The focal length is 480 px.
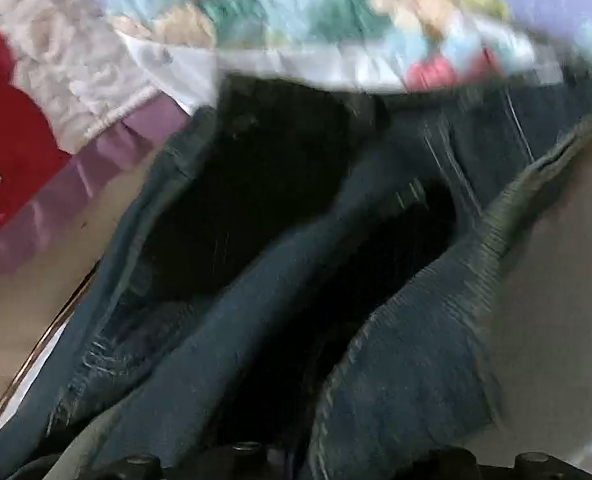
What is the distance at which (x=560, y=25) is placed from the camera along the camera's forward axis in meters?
0.208

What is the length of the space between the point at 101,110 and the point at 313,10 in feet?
0.719

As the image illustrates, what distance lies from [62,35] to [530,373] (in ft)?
1.499

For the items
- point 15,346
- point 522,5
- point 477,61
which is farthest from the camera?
point 15,346

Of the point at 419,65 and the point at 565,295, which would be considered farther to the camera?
the point at 419,65

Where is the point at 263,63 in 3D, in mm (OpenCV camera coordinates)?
(-29, -146, 377)

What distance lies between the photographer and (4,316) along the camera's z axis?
0.438 metres

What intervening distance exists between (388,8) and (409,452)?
0.331 m

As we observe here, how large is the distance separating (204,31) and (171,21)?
0.030m

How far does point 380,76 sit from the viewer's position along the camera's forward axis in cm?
33.8

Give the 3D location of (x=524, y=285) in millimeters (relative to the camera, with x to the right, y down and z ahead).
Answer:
(98, 18, 191)

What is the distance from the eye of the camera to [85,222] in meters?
0.460

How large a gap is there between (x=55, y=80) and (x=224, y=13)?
6.87 inches

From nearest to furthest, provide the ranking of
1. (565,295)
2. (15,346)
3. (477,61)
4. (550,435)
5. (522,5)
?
(550,435) < (565,295) < (522,5) < (477,61) < (15,346)

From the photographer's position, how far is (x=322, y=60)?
364 millimetres

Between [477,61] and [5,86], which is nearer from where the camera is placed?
[477,61]

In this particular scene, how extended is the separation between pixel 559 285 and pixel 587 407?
0.057 metres

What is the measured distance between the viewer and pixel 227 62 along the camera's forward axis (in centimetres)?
37.9

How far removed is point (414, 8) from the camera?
0.314 meters

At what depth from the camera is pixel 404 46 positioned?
323 mm

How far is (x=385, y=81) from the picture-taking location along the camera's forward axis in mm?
335

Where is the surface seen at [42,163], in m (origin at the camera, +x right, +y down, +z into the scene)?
(-0.242, -0.080, 0.412)

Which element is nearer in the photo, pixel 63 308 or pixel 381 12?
pixel 381 12
